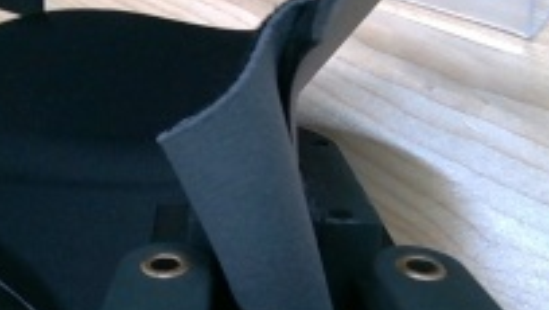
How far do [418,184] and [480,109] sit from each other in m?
0.04

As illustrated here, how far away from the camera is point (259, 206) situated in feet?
0.23

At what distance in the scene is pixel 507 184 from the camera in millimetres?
192

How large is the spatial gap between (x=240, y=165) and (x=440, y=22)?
0.19 m

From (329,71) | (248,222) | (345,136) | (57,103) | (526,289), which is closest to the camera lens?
(248,222)

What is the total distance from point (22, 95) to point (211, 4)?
0.12 meters

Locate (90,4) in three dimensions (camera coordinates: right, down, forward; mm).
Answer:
(-105, -86, 321)

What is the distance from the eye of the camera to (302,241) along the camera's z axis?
73 millimetres

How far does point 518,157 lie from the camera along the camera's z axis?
0.644ft

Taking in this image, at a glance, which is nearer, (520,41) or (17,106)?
(17,106)

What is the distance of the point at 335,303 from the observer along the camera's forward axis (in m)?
0.08

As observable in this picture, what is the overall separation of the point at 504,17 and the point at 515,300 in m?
0.10

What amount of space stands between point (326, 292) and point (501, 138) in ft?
0.47

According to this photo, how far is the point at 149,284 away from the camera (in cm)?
7.1

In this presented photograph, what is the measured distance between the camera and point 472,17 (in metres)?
0.23

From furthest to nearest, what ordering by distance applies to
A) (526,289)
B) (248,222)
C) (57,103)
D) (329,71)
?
(329,71), (57,103), (526,289), (248,222)

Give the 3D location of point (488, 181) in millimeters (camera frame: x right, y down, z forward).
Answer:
(67, 9, 194)

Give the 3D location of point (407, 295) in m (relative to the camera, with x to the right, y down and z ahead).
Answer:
(0.015, 0.017, 0.071)

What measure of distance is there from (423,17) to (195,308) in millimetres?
203

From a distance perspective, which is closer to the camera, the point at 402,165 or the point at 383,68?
the point at 402,165

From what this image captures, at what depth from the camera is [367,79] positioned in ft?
0.76

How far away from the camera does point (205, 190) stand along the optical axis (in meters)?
0.07

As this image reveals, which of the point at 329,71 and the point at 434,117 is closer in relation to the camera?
the point at 434,117
